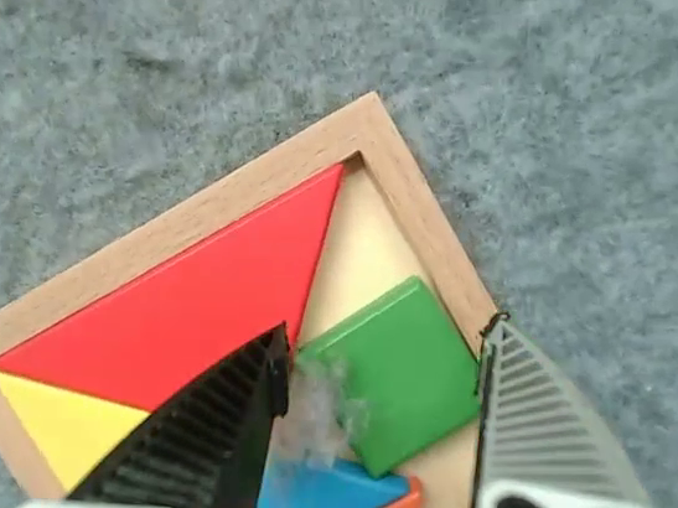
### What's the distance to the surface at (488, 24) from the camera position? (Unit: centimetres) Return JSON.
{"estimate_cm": 13.2}

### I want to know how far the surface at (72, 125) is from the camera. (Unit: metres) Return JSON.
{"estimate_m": 0.133}

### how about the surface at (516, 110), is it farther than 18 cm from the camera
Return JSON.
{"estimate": false}

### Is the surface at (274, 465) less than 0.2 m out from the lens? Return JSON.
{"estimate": true}

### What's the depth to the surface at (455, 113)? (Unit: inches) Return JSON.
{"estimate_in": 5.2}

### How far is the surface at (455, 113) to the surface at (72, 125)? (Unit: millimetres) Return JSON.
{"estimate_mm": 91}

